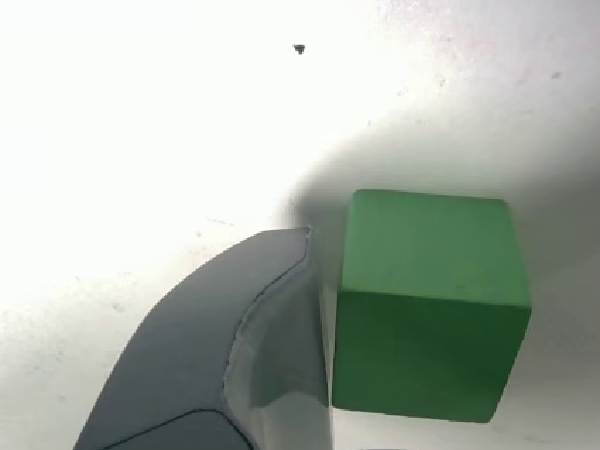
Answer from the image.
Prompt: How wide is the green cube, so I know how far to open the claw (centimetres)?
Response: 3.8

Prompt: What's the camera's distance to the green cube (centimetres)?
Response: 10.8

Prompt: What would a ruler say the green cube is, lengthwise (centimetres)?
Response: 5.4

